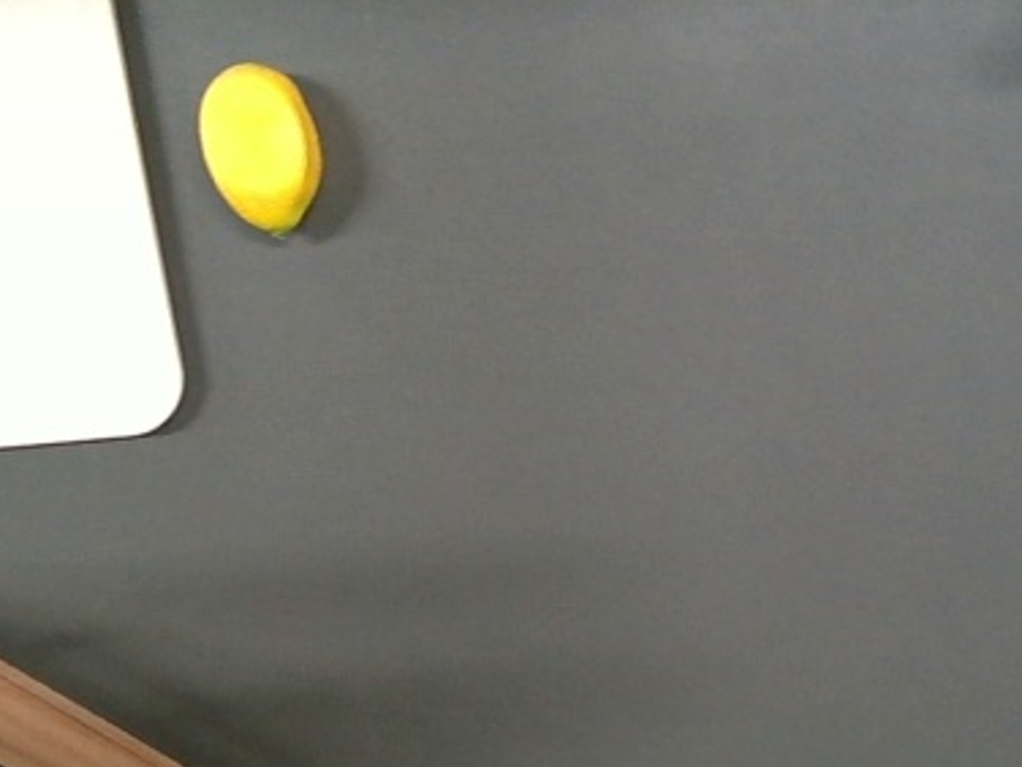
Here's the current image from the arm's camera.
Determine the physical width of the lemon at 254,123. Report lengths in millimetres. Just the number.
57
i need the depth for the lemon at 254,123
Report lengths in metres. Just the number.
0.528
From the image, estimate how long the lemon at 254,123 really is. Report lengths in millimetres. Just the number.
83
